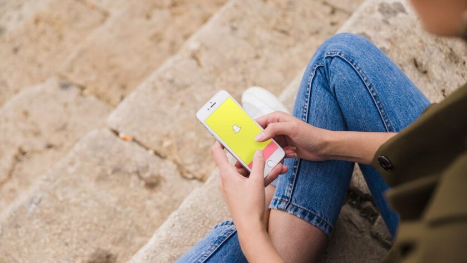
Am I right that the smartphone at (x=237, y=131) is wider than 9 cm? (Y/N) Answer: N.
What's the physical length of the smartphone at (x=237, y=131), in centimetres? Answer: 13.2
